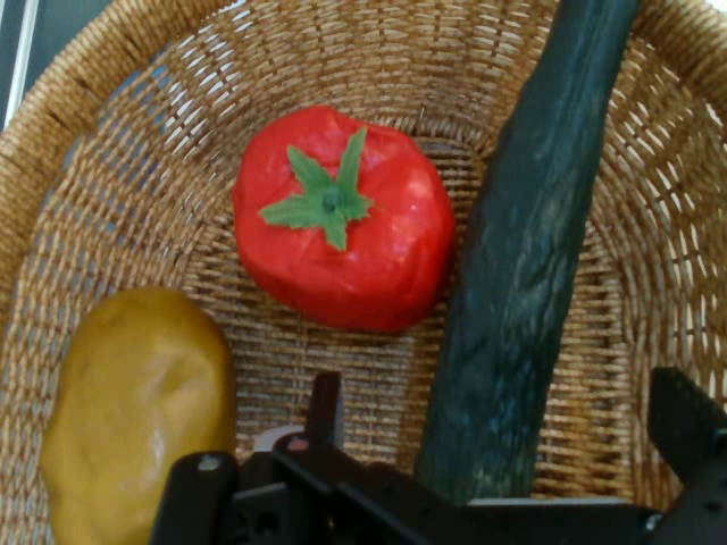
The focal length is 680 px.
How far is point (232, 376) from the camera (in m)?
0.23
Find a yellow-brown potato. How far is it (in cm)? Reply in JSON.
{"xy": [136, 409], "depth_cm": 21.3}
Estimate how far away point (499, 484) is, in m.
0.20
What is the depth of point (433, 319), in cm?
26.1
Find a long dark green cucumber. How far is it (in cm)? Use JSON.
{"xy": [523, 261], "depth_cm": 19.7}
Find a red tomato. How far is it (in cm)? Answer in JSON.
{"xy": [341, 216], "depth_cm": 20.8}
